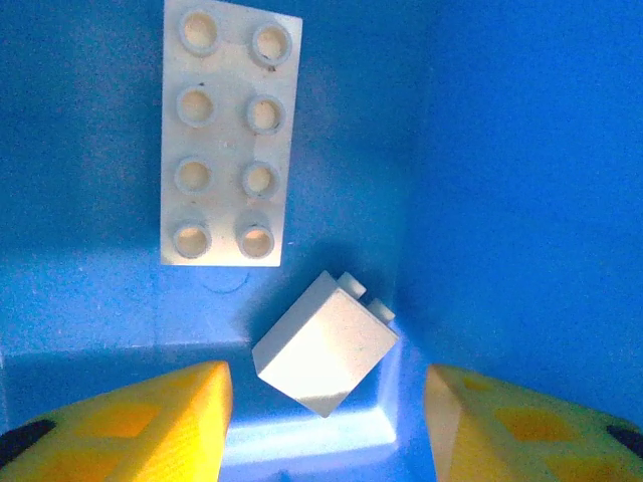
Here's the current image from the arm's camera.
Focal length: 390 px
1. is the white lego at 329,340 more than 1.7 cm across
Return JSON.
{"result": true}
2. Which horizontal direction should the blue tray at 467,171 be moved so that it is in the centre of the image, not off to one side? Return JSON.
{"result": "left"}
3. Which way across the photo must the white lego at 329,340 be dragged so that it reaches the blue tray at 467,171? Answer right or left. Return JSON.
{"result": "right"}
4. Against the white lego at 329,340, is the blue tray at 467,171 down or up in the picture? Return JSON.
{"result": "up"}
